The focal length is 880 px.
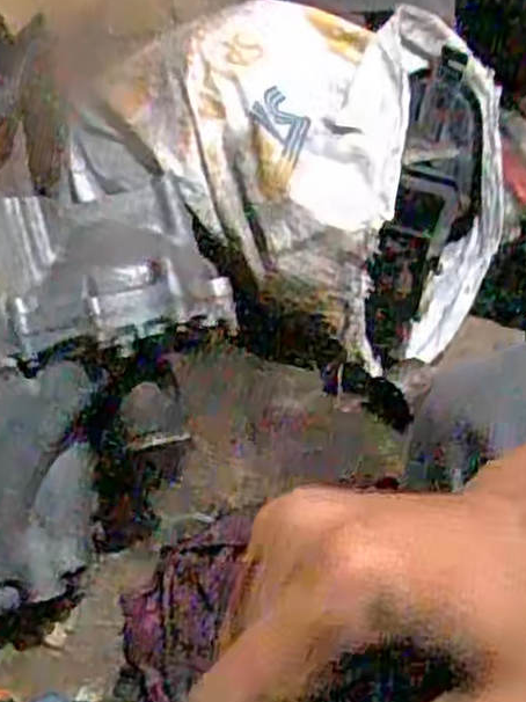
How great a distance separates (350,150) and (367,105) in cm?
7.7

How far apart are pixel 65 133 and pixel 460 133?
550 mm

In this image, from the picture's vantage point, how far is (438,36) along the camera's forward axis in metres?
1.226

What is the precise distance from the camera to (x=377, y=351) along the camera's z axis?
1.135 m

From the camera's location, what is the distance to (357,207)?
43.56 inches

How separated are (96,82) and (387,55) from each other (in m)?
0.400

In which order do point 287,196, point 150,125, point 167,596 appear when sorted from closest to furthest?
point 167,596 < point 287,196 < point 150,125

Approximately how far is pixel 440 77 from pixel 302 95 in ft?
0.589

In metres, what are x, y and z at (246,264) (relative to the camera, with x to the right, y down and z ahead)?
(-0.021, -0.108, 1.127)

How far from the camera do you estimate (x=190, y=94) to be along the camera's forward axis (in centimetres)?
114.2

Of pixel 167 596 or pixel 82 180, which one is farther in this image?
pixel 82 180

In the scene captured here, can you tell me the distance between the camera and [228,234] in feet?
3.743

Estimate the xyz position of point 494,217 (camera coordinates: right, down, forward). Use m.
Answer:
(0.315, -0.182, 1.215)

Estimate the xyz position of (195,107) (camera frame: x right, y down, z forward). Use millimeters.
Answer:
(-86, -310, 1145)

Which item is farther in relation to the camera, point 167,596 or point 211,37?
point 211,37

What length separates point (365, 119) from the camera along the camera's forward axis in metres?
1.163

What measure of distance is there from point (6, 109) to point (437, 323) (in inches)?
26.03

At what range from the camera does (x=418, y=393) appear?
1.094 m

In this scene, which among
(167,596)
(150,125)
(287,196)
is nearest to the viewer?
(167,596)

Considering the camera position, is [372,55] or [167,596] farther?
[372,55]

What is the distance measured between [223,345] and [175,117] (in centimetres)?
43.8

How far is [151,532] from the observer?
90.3cm

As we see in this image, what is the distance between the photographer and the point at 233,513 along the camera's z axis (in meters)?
0.923
